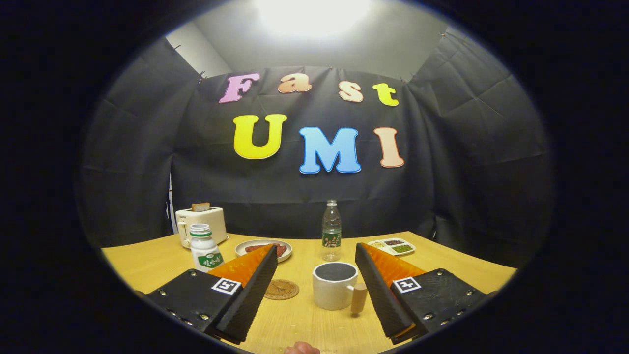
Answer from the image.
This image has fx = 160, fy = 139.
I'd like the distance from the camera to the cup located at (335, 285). 190 mm
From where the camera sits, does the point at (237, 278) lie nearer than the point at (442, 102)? yes
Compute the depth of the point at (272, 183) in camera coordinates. 821 mm
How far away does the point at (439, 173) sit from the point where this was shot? 876 mm
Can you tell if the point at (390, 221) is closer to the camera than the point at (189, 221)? no
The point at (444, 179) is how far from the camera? 835 mm
